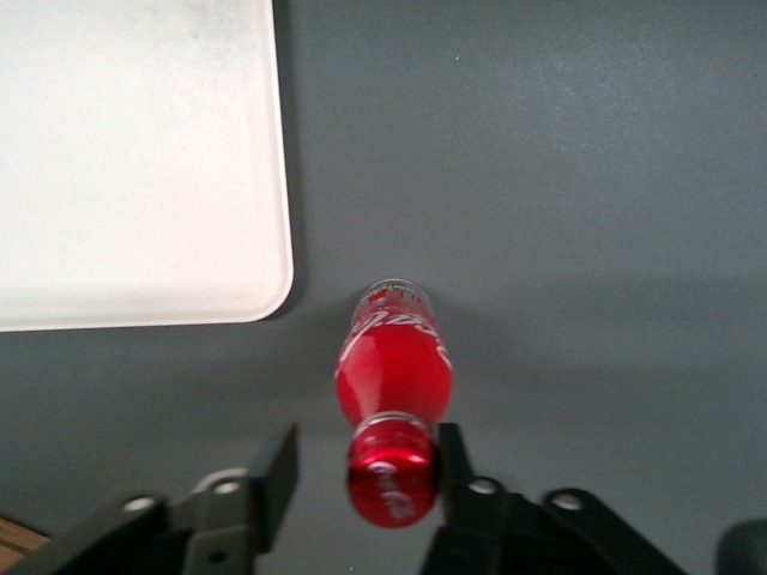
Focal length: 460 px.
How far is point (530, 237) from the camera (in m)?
0.296
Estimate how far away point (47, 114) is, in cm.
27.3
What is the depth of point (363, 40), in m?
0.270
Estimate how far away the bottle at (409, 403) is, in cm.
17.3
